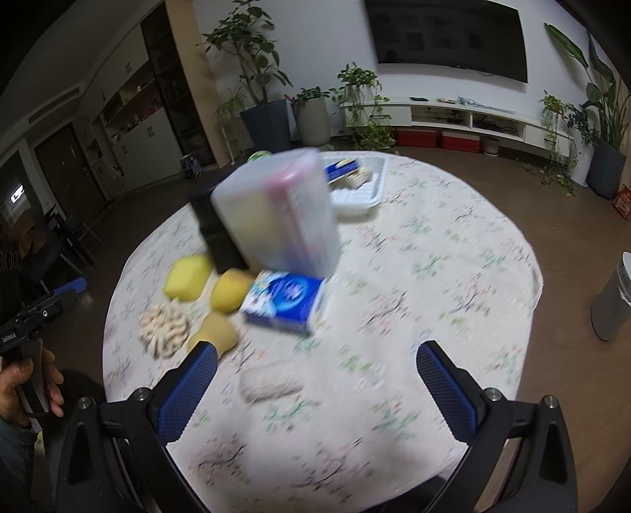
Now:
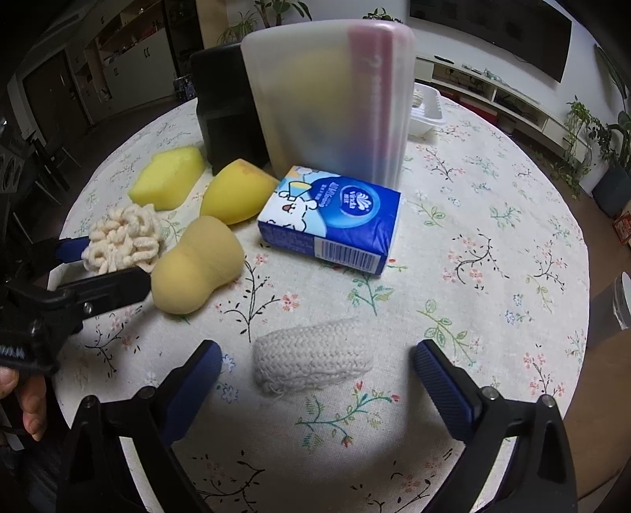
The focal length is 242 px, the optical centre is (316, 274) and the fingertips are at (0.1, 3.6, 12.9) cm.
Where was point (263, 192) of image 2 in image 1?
[244, 291]
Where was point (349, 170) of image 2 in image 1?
[293, 269]
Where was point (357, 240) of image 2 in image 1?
[291, 317]
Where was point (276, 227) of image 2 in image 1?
[248, 314]
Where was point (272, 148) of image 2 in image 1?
[247, 260]
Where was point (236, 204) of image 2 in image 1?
[229, 300]
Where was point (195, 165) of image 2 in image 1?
[205, 269]
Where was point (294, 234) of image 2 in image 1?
[258, 317]
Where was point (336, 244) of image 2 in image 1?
[281, 320]
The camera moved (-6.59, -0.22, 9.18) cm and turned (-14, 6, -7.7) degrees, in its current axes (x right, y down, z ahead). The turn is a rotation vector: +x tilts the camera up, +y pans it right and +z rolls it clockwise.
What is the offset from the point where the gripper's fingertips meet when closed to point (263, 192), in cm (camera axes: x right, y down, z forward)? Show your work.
In image 1: (244, 291)
Lens distortion: small
Without the rotation = (244, 291) rotated by (14, -6, 7.7) degrees = (216, 219)
Parallax in x = 216 - 263 = -47 px
Pixels from centre = 216 - 316 = -100 px
Depth = (focal length · move right - pixels from centre · move ahead) / parallax = (242 · (-6.59) - (-100) · 9.18) / (-47) = (-1594.78 - (-918)) / (-47) = -676.78 / (-47) = 14.4 cm
Right of the camera ≈ -3.3 cm
Down from the camera ≈ -5.1 cm
Offset = (right, down, depth) - fingertips = (-3.3, -5.1, 14.4) - (0.1, 3.6, 12.9) = (-3.4, -8.7, 1.5) cm
Is that point where the fingertips would close? no
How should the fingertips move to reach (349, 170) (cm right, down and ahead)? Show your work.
In image 1: (293, 269)
Lens distortion: small
Without the rotation = (293, 269) rotated by (14, -6, 7.7) degrees = (271, 203)
Parallax in x = 271 - 349 = -78 px
Pixels from centre = 271 - 316 = -45 px
Depth = (focal length · move right - pixels from centre · move ahead) / parallax = (242 · (-6.59) - (-45) · 9.18) / (-78) = (-1594.78 - (-413.1)) / (-78) = -1181.68 / (-78) = 15.1 cm
Right of the camera ≈ 2.2 cm
Down from the camera ≈ -7.0 cm
Offset = (right, down, depth) - fingertips = (2.2, -7.0, 15.1) - (0.1, 3.6, 12.9) = (2.1, -10.6, 2.2) cm
Is that point where the fingertips would close? no
